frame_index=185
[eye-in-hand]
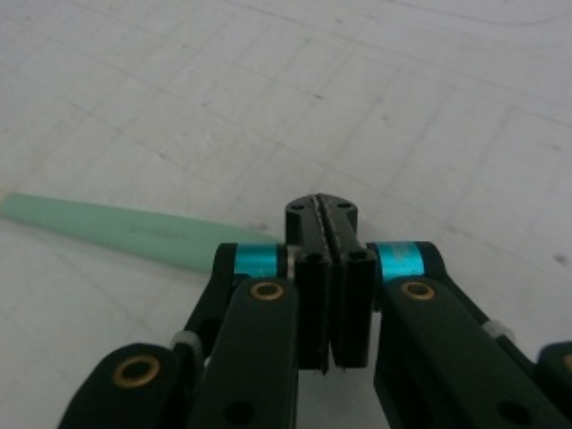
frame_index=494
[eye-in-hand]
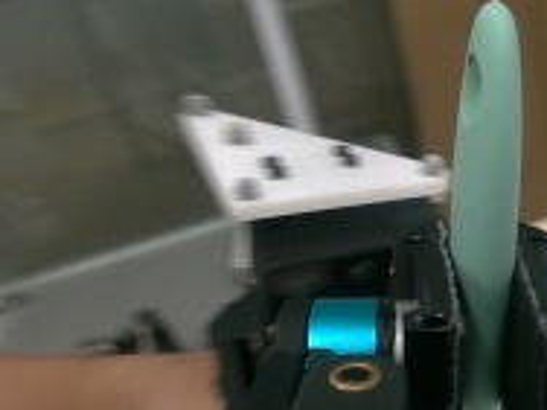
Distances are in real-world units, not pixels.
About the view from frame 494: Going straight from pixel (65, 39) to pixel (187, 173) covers 64.0 centimetres.
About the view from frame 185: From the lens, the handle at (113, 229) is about 12.7 centimetres away.
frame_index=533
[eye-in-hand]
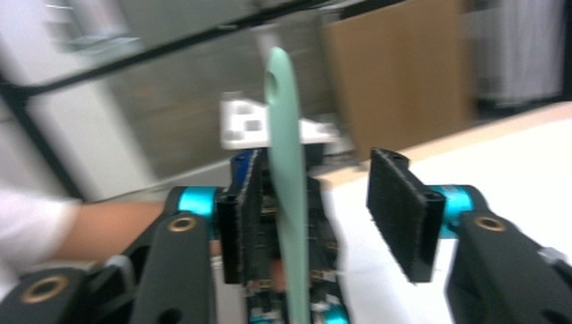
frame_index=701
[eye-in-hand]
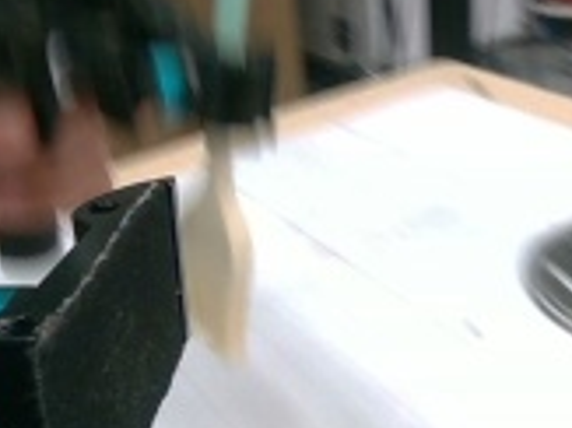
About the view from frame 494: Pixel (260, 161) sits 19.5 centimetres from the camera.
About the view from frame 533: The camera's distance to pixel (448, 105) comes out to 188.4 centimetres.
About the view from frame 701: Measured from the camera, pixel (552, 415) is 34.5 centimetres away.
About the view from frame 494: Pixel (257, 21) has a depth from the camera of 249.4 centimetres.
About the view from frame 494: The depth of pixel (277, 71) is 248.3 centimetres.
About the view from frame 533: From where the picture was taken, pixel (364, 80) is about 178.6 centimetres away.
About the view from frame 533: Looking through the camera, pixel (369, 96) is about 182.5 centimetres away.
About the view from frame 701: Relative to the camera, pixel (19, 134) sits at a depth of 27.5 centimetres.
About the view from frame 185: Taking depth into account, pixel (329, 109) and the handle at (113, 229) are 8.4 centimetres apart.
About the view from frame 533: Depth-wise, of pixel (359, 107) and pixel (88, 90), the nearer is pixel (359, 107).
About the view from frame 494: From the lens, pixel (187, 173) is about 272.3 centimetres away.
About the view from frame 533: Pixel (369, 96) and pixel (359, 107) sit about 9.1 centimetres from each other.
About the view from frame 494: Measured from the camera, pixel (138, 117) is 264.5 centimetres away.
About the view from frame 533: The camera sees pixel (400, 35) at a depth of 170.2 centimetres.
